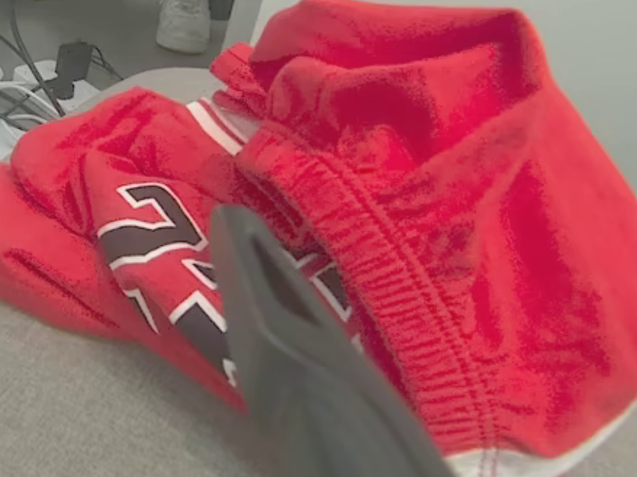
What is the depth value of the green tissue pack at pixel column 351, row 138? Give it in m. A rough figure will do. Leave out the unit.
No green tissue pack in this image.
Does this frame include the gathered waistband?
Yep.
